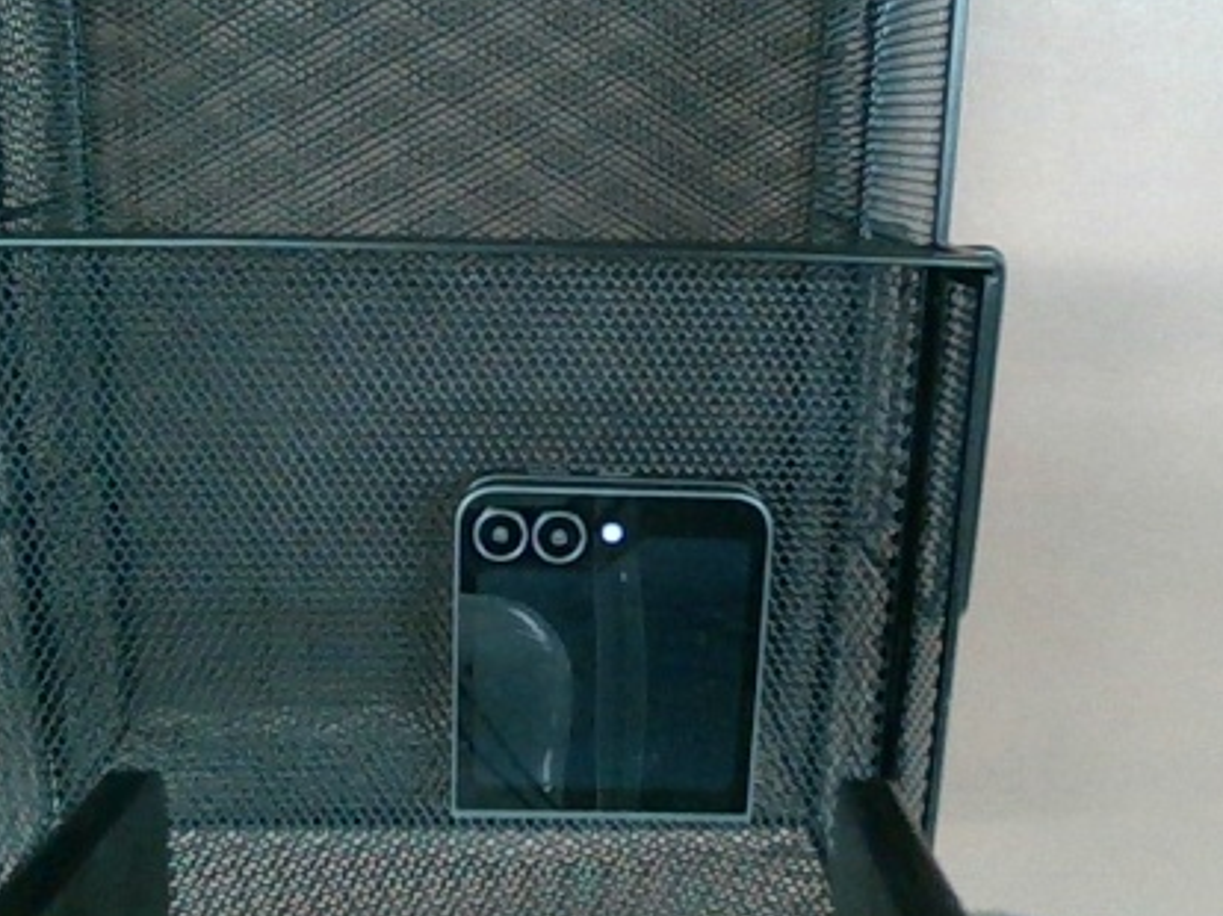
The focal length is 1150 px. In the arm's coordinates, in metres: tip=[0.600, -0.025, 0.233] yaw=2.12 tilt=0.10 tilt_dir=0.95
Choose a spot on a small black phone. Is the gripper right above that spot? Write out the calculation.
Small black phone: at (610, 595)
Spot straight below the gripper: (517, 565)
Offset right in the picture ≈ 0.021 m
Offset up in the picture ≈ -0.007 m
Picture right, in the arm's axes = (cos(yaw), sin(yaw)) = (cos(2.12), sin(2.12)) = (-0.522, 0.853)
Picture up, in the arm's axes = (-sin(yaw), cos(yaw)) = (-0.853, -0.522)
Move = offset right × picture right + offset up × picture up = 0.021 × (-0.522, 0.853) + (-0.007) × (-0.853, -0.522) = (-0.005, 0.022) m
Target = tip + move = (0.600, -0.025) + (-0.005, 0.022) = (0.595, -0.003) m
Length of the move = √((-0.005)² + 0.022²) = 0.023 m
Lined up (within 0.02 m)? 0.023 ≥ 0.02, so no
